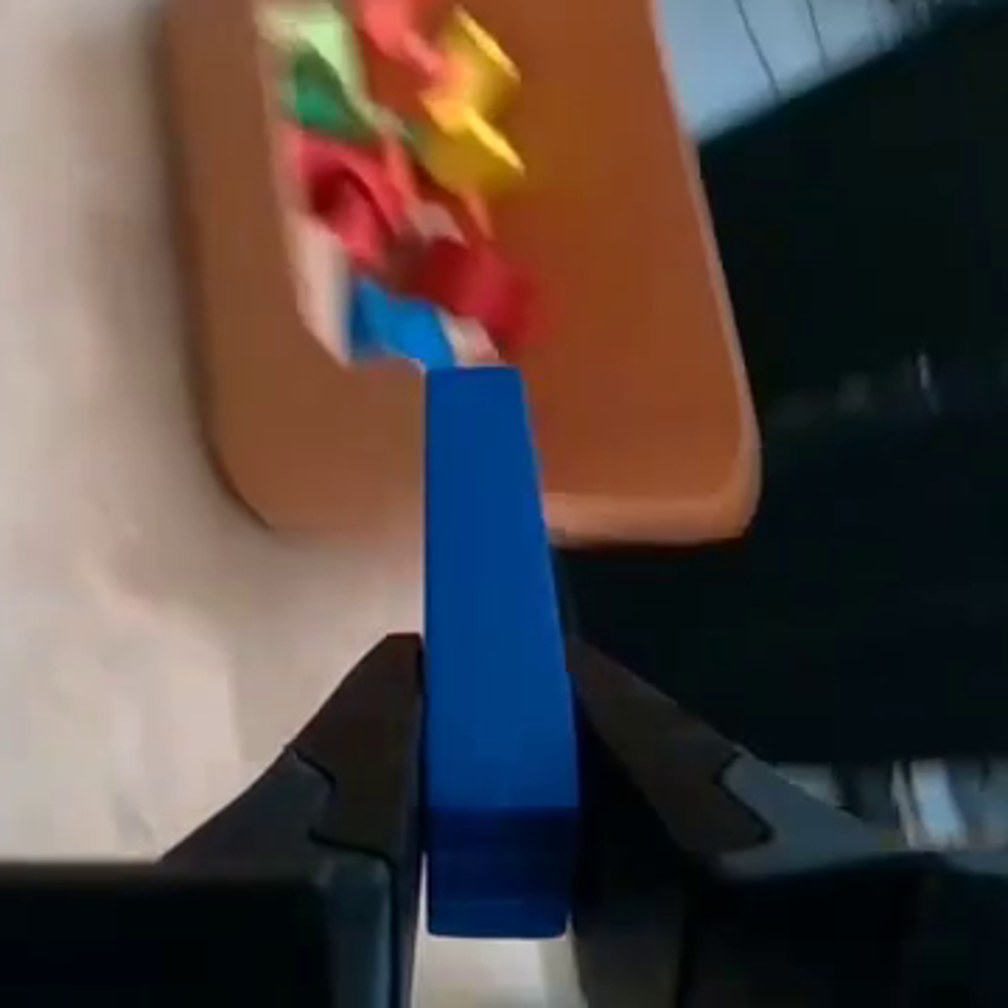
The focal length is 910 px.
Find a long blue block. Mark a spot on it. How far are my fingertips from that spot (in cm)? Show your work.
Where the fingertips would meet: at (481, 664), depth ≈ 10.9 cm
Long blue block: at (502, 751), depth ≈ 8.1 cm
Forward = object depth − fingertip depth = 8.1 − 10.9 = -2.8 cm
Right of the fingertips ≈ -0.1 cm
Down from the fingertips ≈ 0.3 cm
Total distance = √(forward² + right² + down²) = √((-2.8)² + (-0.1)² + 0.3²) = 2.8 cm
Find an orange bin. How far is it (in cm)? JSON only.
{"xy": [631, 359], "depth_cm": 37.9}
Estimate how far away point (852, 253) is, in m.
1.30
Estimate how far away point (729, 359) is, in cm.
35.4
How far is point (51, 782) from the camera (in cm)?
25.3
